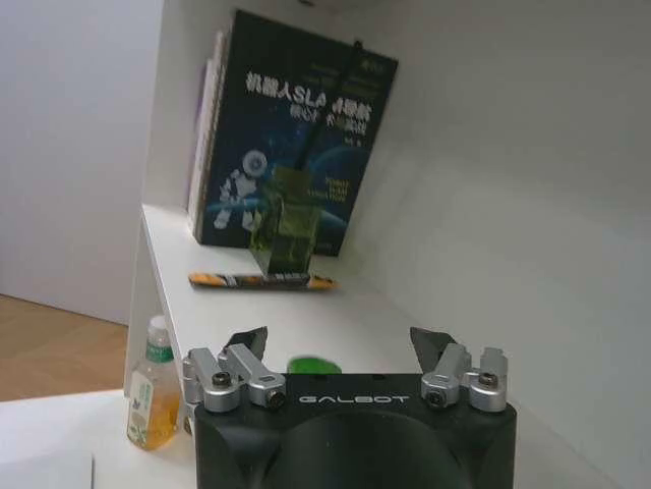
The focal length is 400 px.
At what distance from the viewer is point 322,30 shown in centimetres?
59.7

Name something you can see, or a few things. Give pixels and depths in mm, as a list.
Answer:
- green toy car [310, 365]: 272 mm

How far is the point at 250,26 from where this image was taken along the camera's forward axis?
0.41 m

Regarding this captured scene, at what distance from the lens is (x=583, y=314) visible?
0.27 metres

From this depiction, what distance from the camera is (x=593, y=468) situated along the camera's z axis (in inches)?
10.31

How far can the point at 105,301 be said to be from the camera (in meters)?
2.10

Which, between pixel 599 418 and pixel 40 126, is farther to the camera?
pixel 40 126

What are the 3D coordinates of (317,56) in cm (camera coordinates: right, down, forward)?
(-0.3, -21.2, 43.8)

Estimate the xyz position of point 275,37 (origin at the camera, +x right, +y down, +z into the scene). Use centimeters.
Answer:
(-4.8, -22.4, 41.9)

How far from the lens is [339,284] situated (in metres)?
0.46

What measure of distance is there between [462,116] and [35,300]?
2397mm

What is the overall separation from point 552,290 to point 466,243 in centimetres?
8.9

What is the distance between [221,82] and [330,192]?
18.1 centimetres

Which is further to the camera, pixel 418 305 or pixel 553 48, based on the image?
pixel 418 305

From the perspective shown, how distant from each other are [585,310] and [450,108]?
0.22m

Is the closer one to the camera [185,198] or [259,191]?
[259,191]

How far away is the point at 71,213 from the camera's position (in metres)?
1.96

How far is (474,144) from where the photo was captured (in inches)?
14.18
